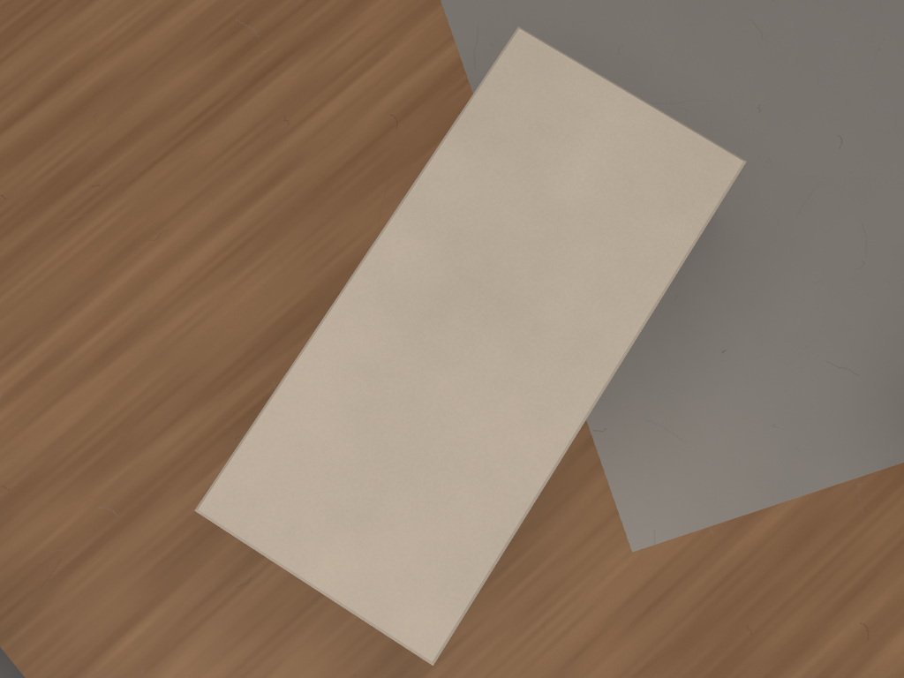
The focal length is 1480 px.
How much distance separates the camera from the surface at (641, 527)?
a. 7 inches b. 12 inches c. 30 inches d. 19 inches
=> d. 19 inches
distance camera the box @ (471, 343)
a. 8 inches b. 17 inches c. 4 inches
=> b. 17 inches
Give me the depth of the surface at (146, 320).
a. 19 inches b. 37 inches
=> a. 19 inches
